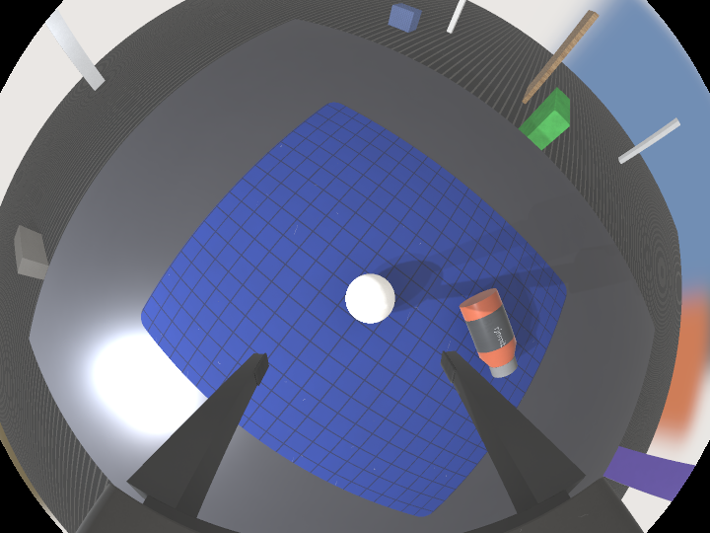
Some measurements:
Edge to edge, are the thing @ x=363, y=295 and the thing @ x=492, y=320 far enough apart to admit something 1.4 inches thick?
yes
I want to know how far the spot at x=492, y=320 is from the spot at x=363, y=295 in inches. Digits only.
4.8
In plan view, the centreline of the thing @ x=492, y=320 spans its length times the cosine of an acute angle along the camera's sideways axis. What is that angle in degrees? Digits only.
65
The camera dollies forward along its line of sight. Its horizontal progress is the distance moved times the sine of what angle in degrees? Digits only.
12
